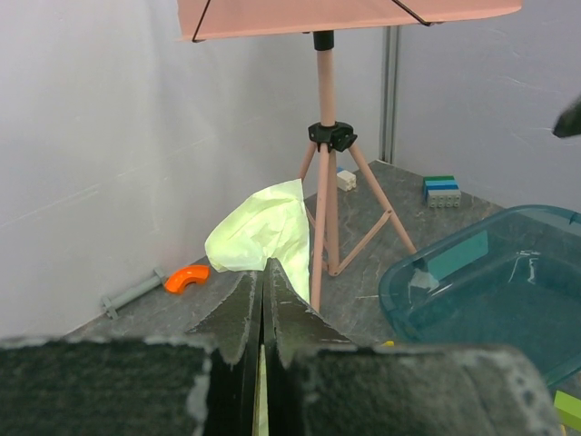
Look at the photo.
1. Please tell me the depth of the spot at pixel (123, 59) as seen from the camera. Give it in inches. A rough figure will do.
22 inches.
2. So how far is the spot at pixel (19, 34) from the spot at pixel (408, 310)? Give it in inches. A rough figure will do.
26 inches.
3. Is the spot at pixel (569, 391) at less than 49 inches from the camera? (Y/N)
Y.
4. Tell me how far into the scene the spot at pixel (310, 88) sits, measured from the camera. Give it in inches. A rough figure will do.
32 inches.
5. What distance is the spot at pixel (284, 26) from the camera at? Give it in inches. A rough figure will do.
16 inches.
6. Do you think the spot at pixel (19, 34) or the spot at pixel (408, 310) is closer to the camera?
The spot at pixel (19, 34).
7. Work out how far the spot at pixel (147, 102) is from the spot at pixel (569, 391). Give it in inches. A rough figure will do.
28 inches.
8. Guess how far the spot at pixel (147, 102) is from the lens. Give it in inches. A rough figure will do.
24 inches.
